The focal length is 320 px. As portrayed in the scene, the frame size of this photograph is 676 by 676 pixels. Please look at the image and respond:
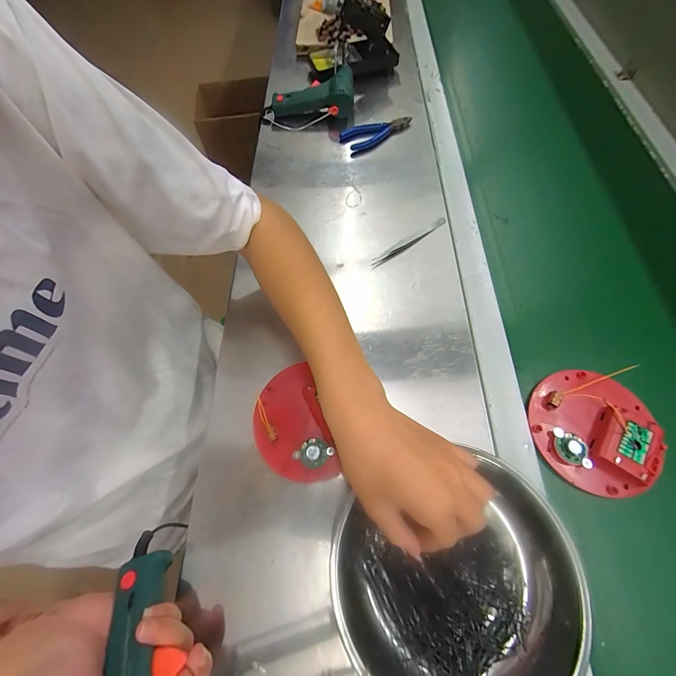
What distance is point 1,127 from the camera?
172mm

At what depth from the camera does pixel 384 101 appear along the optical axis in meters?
0.613

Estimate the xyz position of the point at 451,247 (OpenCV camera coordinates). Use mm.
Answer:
(154, -122, 429)

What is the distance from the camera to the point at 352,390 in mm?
250

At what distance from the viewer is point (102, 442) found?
0.302 metres

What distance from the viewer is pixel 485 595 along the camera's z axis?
0.264m

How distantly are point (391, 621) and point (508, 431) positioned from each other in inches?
7.96

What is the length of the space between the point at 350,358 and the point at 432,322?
0.520ft

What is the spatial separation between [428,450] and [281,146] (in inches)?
21.68

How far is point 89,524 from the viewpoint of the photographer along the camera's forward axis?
34.6 cm

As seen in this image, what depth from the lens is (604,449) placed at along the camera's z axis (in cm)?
29.8

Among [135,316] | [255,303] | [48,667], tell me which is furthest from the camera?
[255,303]

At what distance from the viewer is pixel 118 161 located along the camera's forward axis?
0.218 m

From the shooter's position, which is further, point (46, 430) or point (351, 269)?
point (351, 269)

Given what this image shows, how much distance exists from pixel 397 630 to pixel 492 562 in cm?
9.7

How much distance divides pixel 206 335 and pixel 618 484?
1.736 ft

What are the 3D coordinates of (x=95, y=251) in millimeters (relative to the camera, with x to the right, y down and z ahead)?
(-207, -74, 270)

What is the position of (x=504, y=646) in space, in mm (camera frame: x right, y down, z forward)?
(132, 245, 251)

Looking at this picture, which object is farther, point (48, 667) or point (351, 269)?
point (351, 269)

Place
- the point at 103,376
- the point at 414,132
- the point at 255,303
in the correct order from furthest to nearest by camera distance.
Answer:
the point at 414,132 > the point at 255,303 > the point at 103,376

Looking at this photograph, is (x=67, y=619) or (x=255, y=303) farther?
(x=255, y=303)

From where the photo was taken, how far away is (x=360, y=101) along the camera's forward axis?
61.2 cm

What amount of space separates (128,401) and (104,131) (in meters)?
0.251
